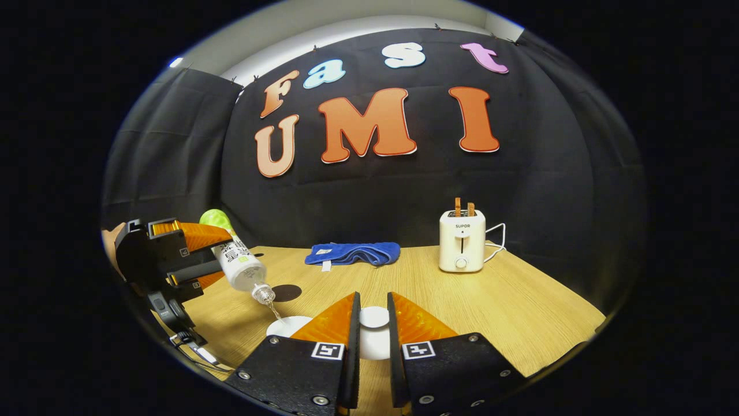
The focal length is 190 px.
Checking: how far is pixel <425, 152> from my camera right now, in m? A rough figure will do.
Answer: 0.54
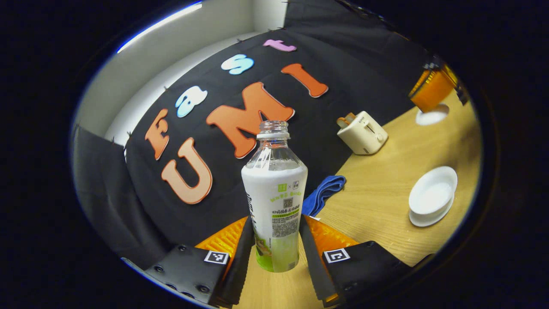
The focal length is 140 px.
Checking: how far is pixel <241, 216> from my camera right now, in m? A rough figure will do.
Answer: 0.55
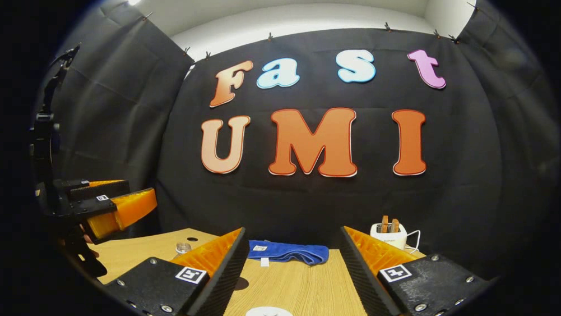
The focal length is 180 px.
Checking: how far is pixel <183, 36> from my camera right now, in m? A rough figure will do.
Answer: 1.39
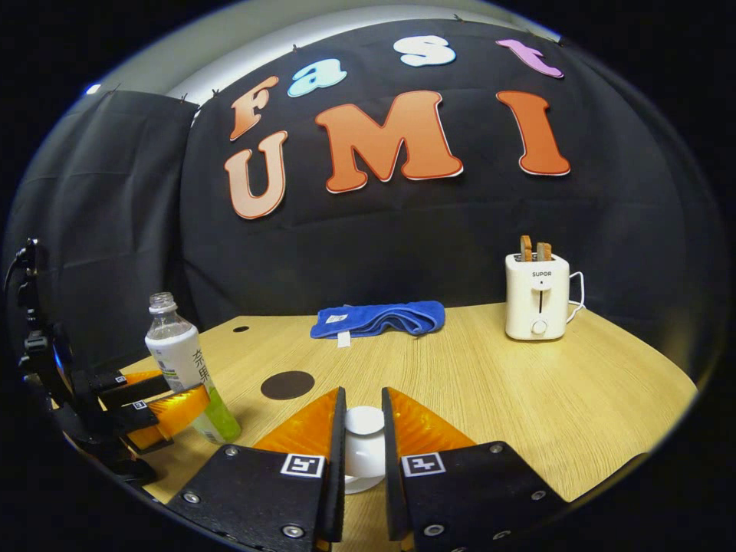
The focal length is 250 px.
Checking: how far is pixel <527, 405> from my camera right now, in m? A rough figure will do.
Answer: 0.20
